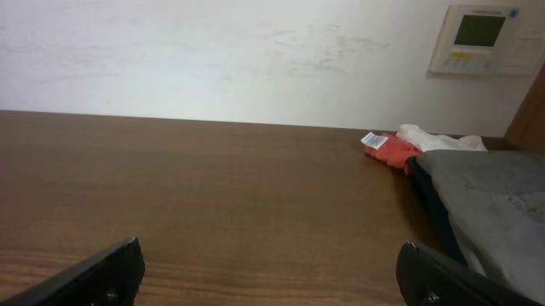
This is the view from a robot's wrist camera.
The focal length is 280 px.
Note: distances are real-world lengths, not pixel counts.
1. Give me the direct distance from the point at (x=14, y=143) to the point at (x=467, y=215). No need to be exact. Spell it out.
seventy-two centimetres
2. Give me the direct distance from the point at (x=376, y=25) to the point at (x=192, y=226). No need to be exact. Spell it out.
fifty centimetres
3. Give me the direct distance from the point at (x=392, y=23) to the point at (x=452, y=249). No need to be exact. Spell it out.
forty-three centimetres
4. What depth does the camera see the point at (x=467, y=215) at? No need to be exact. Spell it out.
thirty-one centimetres
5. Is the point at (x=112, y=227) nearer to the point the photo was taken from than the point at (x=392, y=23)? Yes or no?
yes
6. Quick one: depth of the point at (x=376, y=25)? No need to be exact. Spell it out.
fifty-four centimetres
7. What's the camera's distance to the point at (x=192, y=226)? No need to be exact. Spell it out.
thirty-five centimetres
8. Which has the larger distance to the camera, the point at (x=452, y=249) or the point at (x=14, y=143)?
the point at (x=14, y=143)
